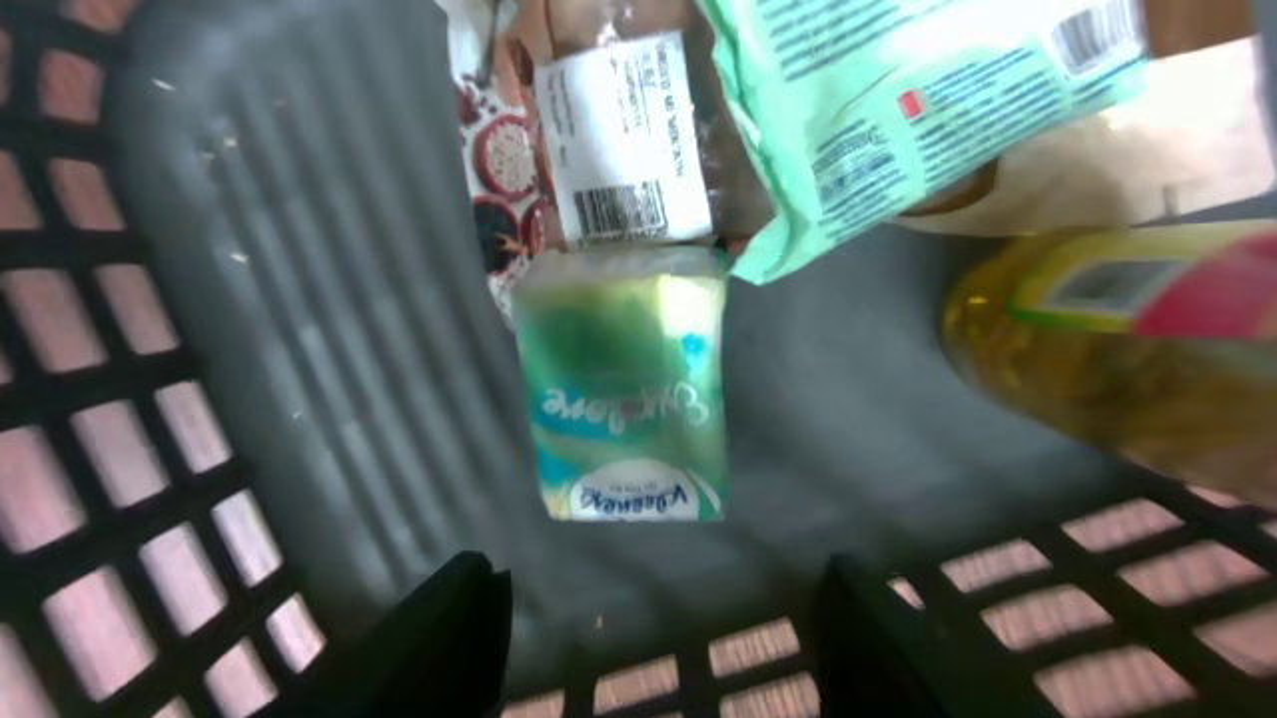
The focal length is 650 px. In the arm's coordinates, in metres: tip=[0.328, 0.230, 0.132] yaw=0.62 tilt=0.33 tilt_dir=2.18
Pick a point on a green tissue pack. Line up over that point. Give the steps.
Green tissue pack: at (623, 389)
Spot straight below the gripper: (634, 457)
Offset right in the image ≈ -0.002 m
Offset up in the image ≈ 0.019 m
Image right, in the arm's axes = (cos(yaw), sin(yaw)) = (cos(0.62), sin(0.62)) = (0.814, 0.581)
Image up, in the arm's axes = (-sin(yaw), cos(yaw)) = (-0.581, 0.814)
Move = offset right · image right + offset up · image up = -0.002 · (0.814, 0.581) + 0.019 · (-0.581, 0.814) = (-0.013, 0.014) m
New position = tip + move = (0.328, 0.230) + (-0.013, 0.014) = (0.315, 0.244) m
Distance to move = √((-0.013)² + 0.014²) = 0.019 m
Lined up to begin with (within 0.02 m)? 0.019 < 0.02, so yes
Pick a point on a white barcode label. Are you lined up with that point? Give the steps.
White barcode label: at (623, 148)
Spot straight below the gripper: (634, 457)
Offset right in the image ≈ -0.003 m
Offset up in the image ≈ 0.076 m
Image right, in the arm's axes = (cos(yaw), sin(yaw)) = (cos(0.62), sin(0.62)) = (0.814, 0.581)
Image up, in the arm's axes = (-sin(yaw), cos(yaw)) = (-0.581, 0.814)
Move = offset right · image right + offset up · image up = -0.003 · (0.814, 0.581) + 0.076 · (-0.581, 0.814) = (-0.047, 0.060) m
New position = tip + move = (0.328, 0.230) + (-0.047, 0.060) = (0.281, 0.290) m
Distance to move = √((-0.047)² + 0.060²) = 0.076 m
Lined up (within 0.02 m)? 0.076 ≥ 0.02, so no
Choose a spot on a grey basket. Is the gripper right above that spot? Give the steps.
Grey basket: at (238, 300)
Spot straight below the gripper: (634, 457)
Offset right in the image ≈ -0.122 m
Offset up in the image ≈ 0.038 m
Image right, in the arm's axes = (cos(yaw), sin(yaw)) = (cos(0.62), sin(0.62)) = (0.814, 0.581)
Image up, in the arm's axes = (-sin(yaw), cos(yaw)) = (-0.581, 0.814)
Move = offset right · image right + offset up · image up = -0.122 · (0.814, 0.581) + 0.038 · (-0.581, 0.814) = (-0.121, -0.040) m
New position = tip + move = (0.328, 0.230) + (-0.121, -0.040) = (0.207, 0.190) m
Distance to move = √((-0.121)² + (-0.040)²) = 0.127 m
Lined up (within 0.02 m)? 0.127 ≥ 0.02, so no
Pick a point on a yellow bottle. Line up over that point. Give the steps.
Yellow bottle: at (1118, 328)
Spot straight below the gripper: (634, 457)
Offset right in the image ≈ 0.093 m
Offset up in the image ≈ 0.038 m
Image right, in the arm's axes = (cos(yaw), sin(yaw)) = (cos(0.62), sin(0.62)) = (0.814, 0.581)
Image up, in the arm's axes = (-sin(yaw), cos(yaw)) = (-0.581, 0.814)
Move = offset right · image right + offset up · image up = 0.093 · (0.814, 0.581) + 0.038 · (-0.581, 0.814) = (0.054, 0.085) m
New position = tip + move = (0.328, 0.230) + (0.054, 0.085) = (0.382, 0.315) m
Distance to move = √(0.054² + 0.085²) = 0.101 m
Lined up to begin with (within 0.02 m)? 0.101 ≥ 0.02, so no
